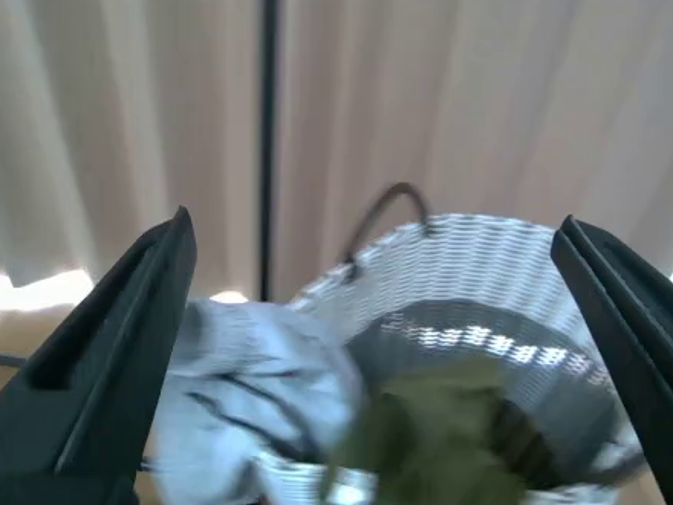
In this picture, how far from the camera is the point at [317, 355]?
413 millimeters
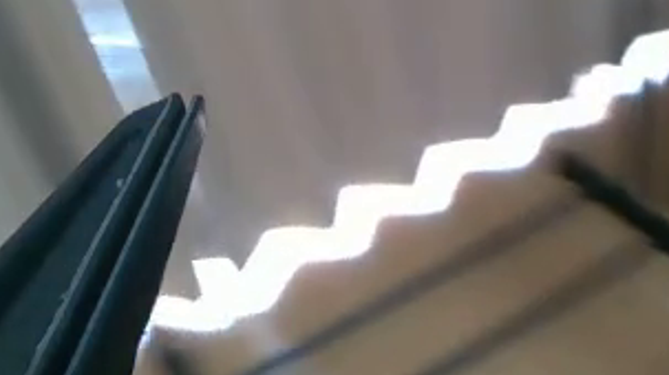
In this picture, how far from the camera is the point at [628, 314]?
1002 millimeters
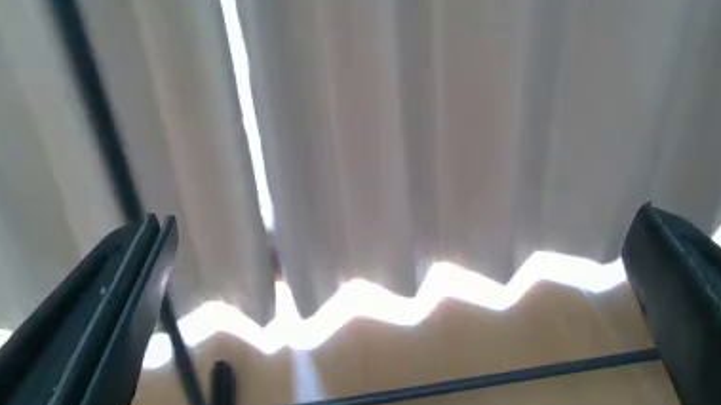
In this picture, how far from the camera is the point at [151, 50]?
818 millimeters
